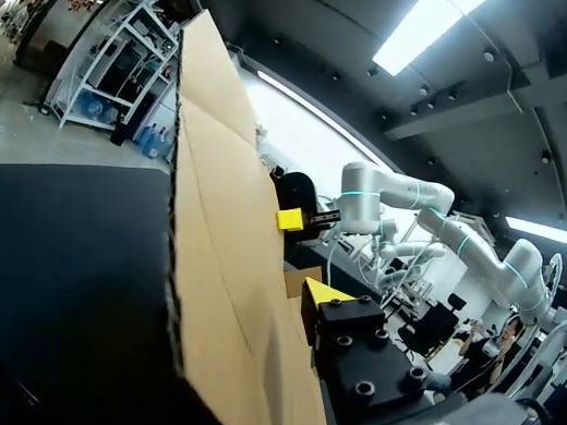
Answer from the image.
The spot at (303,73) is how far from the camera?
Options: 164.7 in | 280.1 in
164.7 in
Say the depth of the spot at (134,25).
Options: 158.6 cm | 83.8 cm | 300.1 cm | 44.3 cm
158.6 cm
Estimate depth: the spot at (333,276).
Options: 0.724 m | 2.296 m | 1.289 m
1.289 m
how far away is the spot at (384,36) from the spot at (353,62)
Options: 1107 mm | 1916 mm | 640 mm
1107 mm
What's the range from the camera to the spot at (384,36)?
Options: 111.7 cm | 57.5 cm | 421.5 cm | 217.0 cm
217.0 cm
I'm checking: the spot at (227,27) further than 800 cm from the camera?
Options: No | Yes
No
